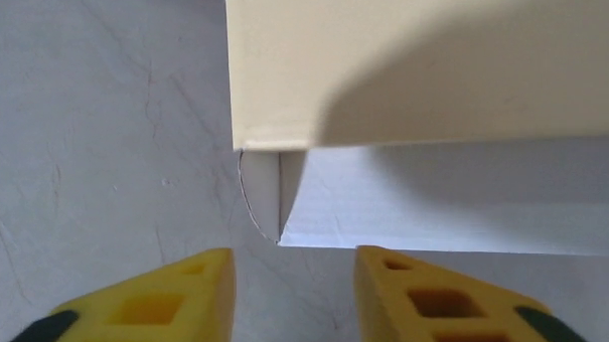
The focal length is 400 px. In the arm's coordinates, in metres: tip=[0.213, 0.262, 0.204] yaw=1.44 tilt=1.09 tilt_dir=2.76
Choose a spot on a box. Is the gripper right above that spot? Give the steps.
Box: at (394, 9)
Going straight down, the gripper lands at: (163, 333)
Error right in the picture ≈ 0.018 m
Error up in the picture ≈ 0.066 m
Picture right, in the arm's axes = (cos(yaw), sin(yaw)) = (cos(1.44), sin(1.44)) = (0.130, 0.991)
Picture up, in the arm's axes = (-sin(yaw), cos(yaw)) = (-0.991, 0.130)
Move = error right * picture right + error up * picture up = 0.018 * (0.130, 0.991) + 0.066 * (-0.991, 0.130) = (-0.063, 0.026) m
New position = tip + move = (0.213, 0.262) + (-0.063, 0.026) = (0.150, 0.288) m
Distance to move = sqrt((-0.063)^2 + 0.026^2) = 0.068 m
Lined up (within 0.02 m)? 0.068 >= 0.02, so no
